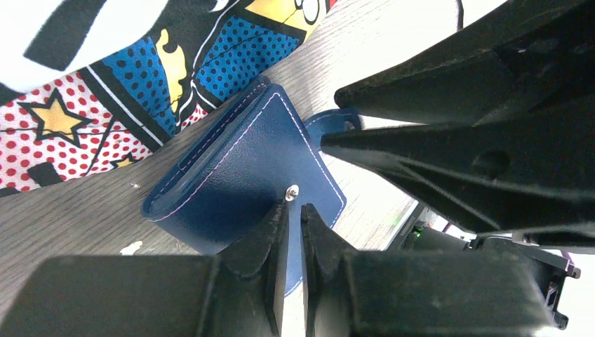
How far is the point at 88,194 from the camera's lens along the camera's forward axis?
0.100 meters

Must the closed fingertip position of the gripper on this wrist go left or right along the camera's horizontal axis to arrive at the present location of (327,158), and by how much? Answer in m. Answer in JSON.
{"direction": "right", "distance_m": 0.022}

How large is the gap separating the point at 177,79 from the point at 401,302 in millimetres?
99

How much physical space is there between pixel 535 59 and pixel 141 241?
5.87 inches

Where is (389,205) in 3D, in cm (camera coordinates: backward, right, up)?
(-31.4, 9.6, -3.6)

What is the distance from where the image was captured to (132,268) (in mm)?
33

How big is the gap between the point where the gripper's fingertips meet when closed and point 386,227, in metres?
0.204

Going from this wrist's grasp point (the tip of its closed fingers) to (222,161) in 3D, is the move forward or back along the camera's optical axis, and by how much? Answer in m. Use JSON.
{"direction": "back", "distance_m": 0.035}

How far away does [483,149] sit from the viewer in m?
0.084

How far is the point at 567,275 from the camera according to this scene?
0.267 m

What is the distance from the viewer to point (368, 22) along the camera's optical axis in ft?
0.645

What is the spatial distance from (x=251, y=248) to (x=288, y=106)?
66 millimetres

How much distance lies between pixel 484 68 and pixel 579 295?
28.0cm

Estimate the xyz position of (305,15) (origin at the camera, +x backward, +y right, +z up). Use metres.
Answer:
(-0.146, 0.004, 0.075)

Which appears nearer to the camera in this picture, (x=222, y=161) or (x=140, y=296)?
(x=140, y=296)

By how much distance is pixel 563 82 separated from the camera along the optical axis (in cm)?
9.7

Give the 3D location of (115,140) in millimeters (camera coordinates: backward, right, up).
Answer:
(-93, -56, 9)

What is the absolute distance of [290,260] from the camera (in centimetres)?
16.2

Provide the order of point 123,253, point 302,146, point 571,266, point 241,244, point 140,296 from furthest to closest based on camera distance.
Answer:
1. point 571,266
2. point 302,146
3. point 123,253
4. point 241,244
5. point 140,296

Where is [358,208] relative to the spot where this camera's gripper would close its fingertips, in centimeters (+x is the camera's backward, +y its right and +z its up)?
(-10.8, 5.4, -1.4)

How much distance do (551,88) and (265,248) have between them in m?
0.107

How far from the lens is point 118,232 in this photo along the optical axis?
0.110 m

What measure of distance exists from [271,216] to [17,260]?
79mm

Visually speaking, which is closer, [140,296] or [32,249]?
[140,296]

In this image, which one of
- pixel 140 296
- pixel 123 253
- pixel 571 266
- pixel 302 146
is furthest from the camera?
pixel 571 266

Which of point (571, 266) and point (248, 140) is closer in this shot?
point (248, 140)

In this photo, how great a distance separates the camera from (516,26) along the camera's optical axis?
0.289 ft
